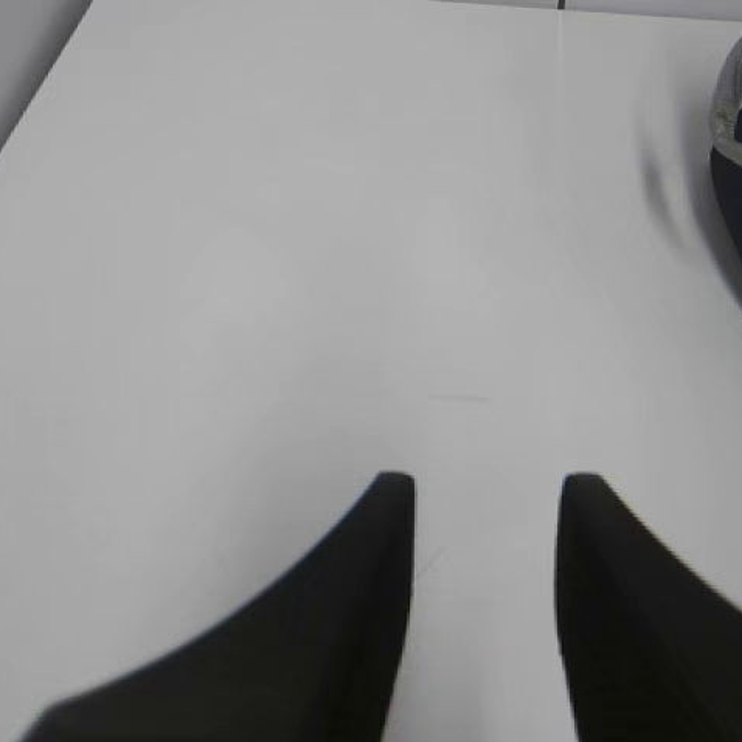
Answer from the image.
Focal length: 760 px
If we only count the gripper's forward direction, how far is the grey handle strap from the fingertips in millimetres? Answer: 351
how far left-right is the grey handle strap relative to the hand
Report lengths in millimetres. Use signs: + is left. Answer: -136
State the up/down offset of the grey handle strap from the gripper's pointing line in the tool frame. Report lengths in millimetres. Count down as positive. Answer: -43
